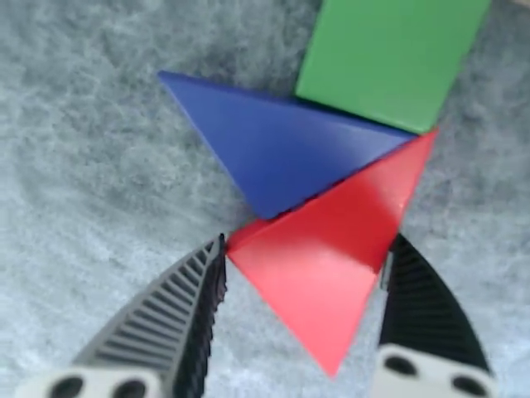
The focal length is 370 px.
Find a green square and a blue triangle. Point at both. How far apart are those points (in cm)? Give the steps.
Green square: pixel (388, 57), depth ≈ 9.0 cm
Blue triangle: pixel (282, 153), depth ≈ 10.0 cm
Gap in the image plane ≈ 3.3 cm
Depth gap = 10.0 - 9.0 = 1.0 cm
Distance = √(gap in the image plane² + depth gap²) = √(3.3² + 1.0²) = 3.4 cm
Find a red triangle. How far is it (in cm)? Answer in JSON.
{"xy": [332, 274], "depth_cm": 11.7}
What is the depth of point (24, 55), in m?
0.100
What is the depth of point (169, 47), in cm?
9.9
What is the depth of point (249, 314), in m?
0.139
